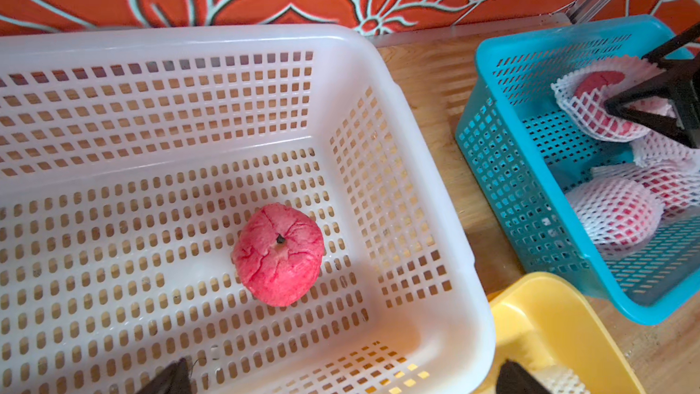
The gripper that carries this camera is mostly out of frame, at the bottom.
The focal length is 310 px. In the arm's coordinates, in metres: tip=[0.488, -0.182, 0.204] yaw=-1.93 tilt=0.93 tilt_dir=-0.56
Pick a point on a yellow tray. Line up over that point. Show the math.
Yellow tray: at (551, 330)
Going straight down, the gripper lands at: (287, 363)
Error right in the image ≈ 0.254 m
Error up in the image ≈ 0.025 m
Image right, in the arm's axes = (cos(yaw), sin(yaw)) = (cos(-1.93), sin(-1.93)) = (-0.352, -0.936)
Image up, in the arm's axes = (-sin(yaw), cos(yaw)) = (0.936, -0.352)
Move = error right × image right + error up × image up = 0.254 × (-0.352, -0.936) + 0.025 × (0.936, -0.352) = (-0.066, -0.247) m
Goal = tip + move = (0.488, -0.182) + (-0.066, -0.247) = (0.422, -0.429) m
Distance to move = √((-0.066)² + (-0.247)²) = 0.256 m
Lined up already (within 0.02 m)? 0.256 ≥ 0.02, so no
